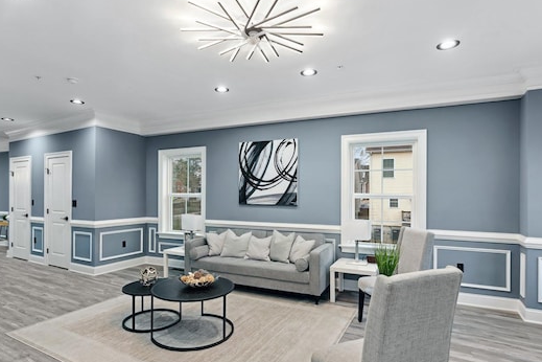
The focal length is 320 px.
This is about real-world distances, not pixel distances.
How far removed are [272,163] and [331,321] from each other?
2.43 metres

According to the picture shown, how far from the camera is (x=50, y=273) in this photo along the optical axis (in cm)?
515

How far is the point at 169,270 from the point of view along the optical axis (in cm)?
546

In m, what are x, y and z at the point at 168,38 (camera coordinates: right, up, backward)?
(-0.87, 1.21, -2.74)

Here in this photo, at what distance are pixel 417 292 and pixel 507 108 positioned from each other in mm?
3461

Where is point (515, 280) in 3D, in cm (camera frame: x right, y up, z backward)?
(278, -114, -370)

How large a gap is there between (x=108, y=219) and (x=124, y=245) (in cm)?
59

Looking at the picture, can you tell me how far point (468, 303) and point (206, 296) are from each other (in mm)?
3175

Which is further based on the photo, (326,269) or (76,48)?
(326,269)

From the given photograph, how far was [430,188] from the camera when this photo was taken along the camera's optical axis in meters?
4.09

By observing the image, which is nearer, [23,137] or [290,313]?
[290,313]

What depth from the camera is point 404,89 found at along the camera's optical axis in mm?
3982

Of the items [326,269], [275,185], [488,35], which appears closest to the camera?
[488,35]

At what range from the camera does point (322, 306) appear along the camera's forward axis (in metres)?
3.82

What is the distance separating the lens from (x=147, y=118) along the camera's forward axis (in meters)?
5.64

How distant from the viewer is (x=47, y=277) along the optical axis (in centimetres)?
490

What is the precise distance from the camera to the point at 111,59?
316 centimetres

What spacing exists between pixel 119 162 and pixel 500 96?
564cm

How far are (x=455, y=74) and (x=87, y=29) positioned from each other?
3.67 metres

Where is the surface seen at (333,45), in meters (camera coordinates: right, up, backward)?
(0.55, 1.20, -2.92)

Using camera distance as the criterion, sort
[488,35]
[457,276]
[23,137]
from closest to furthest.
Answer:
1. [457,276]
2. [488,35]
3. [23,137]

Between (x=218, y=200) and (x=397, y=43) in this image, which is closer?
(x=397, y=43)

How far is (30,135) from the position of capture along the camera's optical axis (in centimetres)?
615
